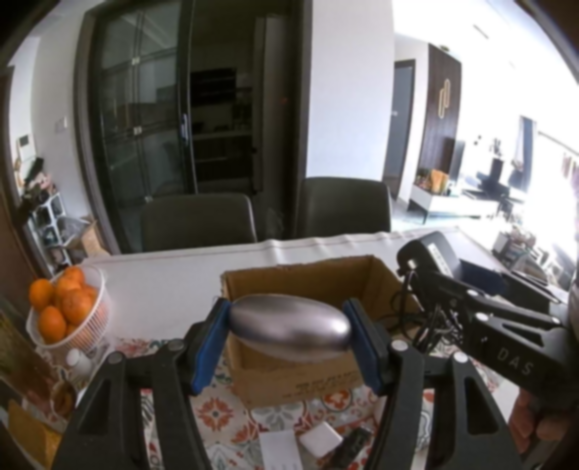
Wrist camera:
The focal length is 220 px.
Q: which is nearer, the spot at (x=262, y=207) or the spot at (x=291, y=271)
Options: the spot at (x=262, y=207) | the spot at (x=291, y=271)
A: the spot at (x=291, y=271)
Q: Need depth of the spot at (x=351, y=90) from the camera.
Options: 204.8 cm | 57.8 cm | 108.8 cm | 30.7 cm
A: 108.8 cm
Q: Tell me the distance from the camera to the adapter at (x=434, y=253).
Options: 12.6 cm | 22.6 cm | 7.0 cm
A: 12.6 cm
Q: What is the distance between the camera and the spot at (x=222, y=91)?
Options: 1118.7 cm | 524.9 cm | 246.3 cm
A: 246.3 cm
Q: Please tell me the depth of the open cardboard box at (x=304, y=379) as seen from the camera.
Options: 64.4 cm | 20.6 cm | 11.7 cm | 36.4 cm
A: 20.6 cm
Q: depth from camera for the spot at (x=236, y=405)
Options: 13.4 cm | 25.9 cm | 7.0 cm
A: 25.9 cm
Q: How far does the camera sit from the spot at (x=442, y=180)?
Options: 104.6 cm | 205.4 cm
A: 205.4 cm
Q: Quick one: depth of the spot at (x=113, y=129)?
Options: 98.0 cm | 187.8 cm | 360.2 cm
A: 98.0 cm
